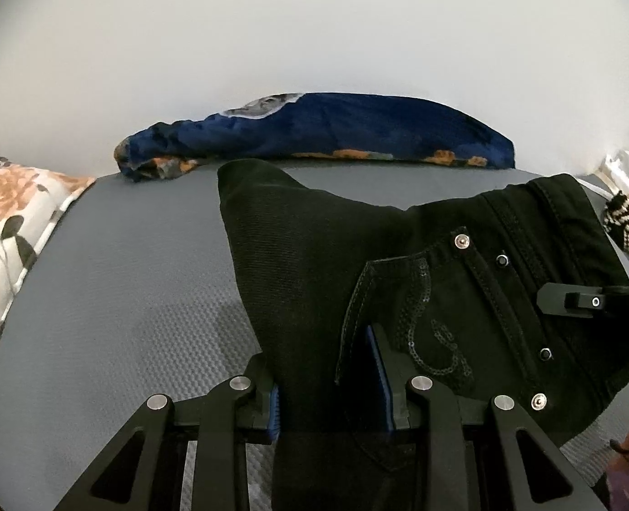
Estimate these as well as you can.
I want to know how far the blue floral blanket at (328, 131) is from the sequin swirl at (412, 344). 38.4 cm.
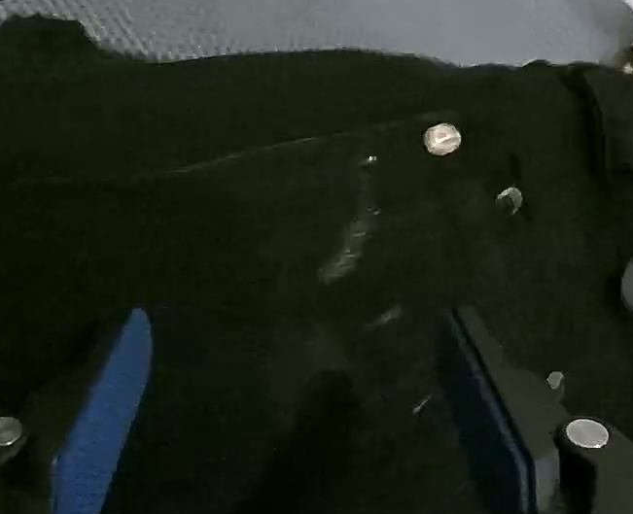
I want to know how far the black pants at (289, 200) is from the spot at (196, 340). 5.0 cm.
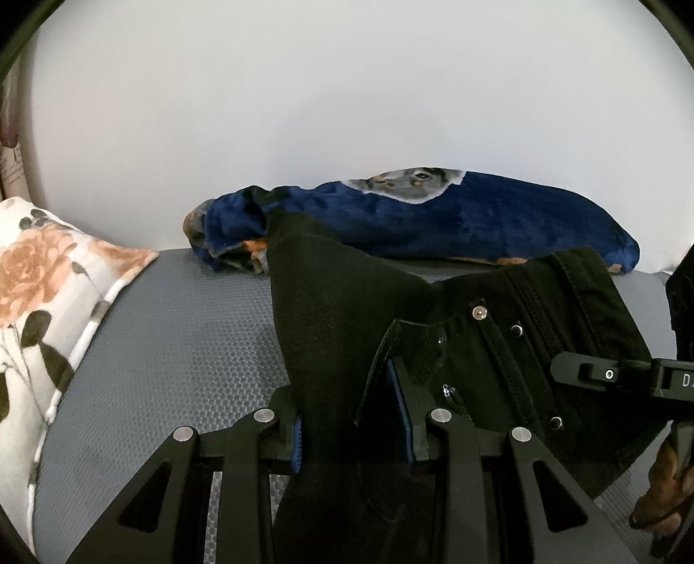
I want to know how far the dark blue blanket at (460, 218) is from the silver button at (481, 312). 15.5 cm.
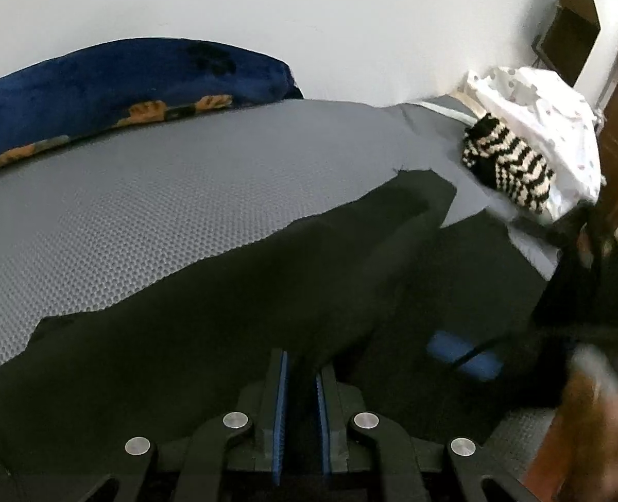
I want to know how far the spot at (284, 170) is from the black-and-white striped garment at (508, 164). 57.1 cm.
